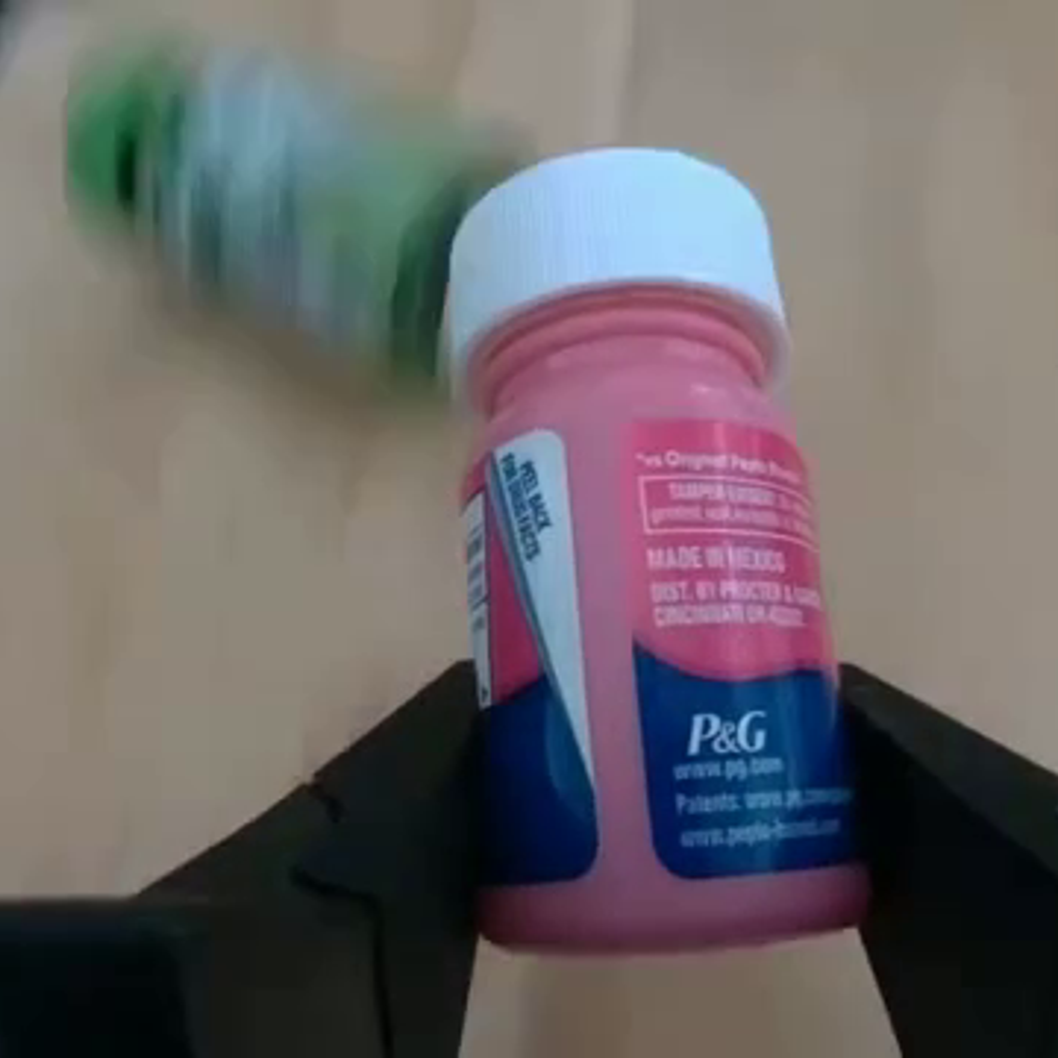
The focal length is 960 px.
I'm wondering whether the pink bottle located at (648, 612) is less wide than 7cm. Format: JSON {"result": true}
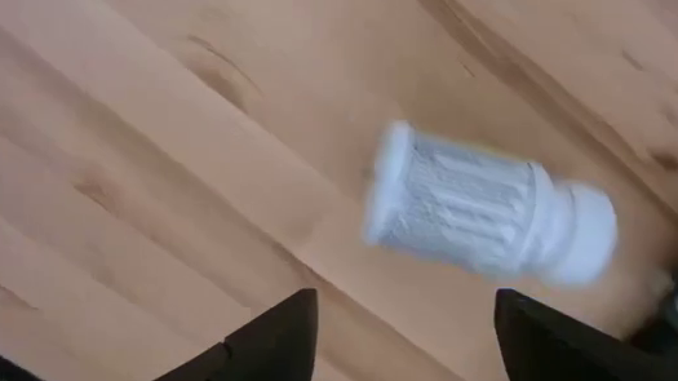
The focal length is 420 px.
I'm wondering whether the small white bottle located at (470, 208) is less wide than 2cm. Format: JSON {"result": false}
